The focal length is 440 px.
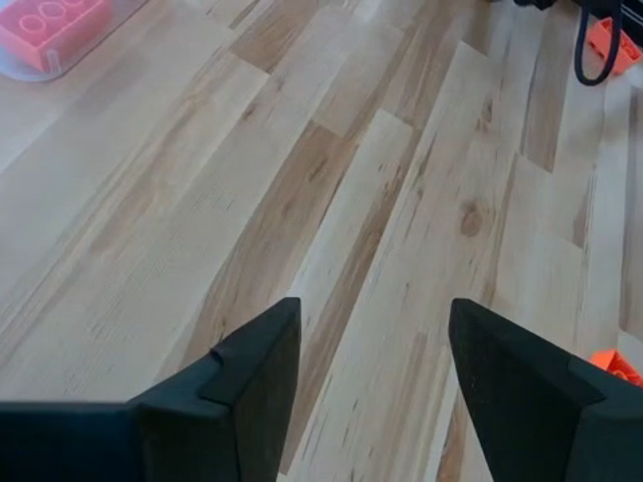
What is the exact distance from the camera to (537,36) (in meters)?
0.477

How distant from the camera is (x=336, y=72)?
36.0cm

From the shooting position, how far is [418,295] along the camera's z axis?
301mm

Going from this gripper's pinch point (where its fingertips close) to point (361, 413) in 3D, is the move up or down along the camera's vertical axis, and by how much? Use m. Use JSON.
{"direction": "down", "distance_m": 0.083}

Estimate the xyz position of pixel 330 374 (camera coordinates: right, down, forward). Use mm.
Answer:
(6, 80, 261)

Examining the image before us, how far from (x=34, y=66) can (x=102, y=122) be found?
1.98 inches

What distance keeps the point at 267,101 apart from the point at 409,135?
11.9 cm

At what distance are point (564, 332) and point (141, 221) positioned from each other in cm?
31.4

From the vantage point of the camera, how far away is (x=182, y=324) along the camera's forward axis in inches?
9.76

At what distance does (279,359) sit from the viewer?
8.0cm

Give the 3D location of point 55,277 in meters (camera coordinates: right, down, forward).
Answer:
(-0.142, 0.020, 0.238)

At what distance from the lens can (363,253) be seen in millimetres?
301

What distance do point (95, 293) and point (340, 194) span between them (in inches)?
6.59

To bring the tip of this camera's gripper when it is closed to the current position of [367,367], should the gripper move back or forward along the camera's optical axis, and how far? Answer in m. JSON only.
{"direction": "forward", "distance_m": 0.161}

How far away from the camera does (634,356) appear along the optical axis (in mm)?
338

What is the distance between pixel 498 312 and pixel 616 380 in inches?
10.57

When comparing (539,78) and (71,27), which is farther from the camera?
(539,78)

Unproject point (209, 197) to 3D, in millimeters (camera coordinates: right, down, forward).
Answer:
(-71, -28, 283)

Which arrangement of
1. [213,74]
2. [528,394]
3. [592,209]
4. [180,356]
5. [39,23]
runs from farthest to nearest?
[592,209]
[213,74]
[39,23]
[180,356]
[528,394]

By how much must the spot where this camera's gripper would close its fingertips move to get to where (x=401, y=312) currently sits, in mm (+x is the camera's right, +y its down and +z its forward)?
(39, 29, 183)

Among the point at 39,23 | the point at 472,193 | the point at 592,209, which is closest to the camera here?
the point at 39,23

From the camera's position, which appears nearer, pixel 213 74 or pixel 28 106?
pixel 28 106

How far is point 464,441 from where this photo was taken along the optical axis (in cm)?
26.9

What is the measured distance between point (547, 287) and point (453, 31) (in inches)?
10.64

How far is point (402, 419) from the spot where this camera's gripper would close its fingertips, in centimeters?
18.3

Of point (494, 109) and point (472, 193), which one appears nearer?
point (472, 193)

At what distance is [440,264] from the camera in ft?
1.040
